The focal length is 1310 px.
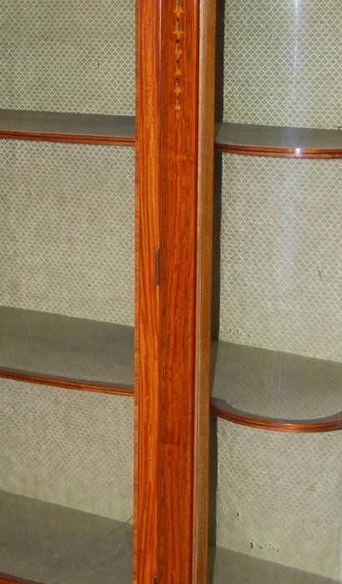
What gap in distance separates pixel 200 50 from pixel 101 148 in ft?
0.94

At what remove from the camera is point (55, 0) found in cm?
194

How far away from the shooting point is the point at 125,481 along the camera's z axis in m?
1.91

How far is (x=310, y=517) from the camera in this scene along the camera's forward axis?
1815 mm

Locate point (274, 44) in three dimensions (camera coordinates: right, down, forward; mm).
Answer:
(129, -310, 1678)

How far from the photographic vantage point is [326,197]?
171 cm

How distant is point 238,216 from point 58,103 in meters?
0.40

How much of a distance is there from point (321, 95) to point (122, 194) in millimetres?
350

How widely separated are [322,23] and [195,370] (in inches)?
18.7

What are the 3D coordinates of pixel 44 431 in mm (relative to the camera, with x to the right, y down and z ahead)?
(-204, 225, 2100)

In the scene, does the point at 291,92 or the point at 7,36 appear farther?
the point at 7,36

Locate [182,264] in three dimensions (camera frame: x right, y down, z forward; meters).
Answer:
(0.01, -0.04, 1.74)

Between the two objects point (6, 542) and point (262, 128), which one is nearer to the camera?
point (262, 128)

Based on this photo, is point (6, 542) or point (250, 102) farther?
point (6, 542)

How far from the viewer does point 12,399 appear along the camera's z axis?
6.97 feet

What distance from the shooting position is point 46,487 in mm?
2127

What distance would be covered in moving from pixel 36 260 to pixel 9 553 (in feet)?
1.53

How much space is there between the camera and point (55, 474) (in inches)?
82.5

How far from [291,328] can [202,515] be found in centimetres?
29

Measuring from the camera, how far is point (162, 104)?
1.73 metres

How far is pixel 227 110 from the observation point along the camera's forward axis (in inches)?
67.9
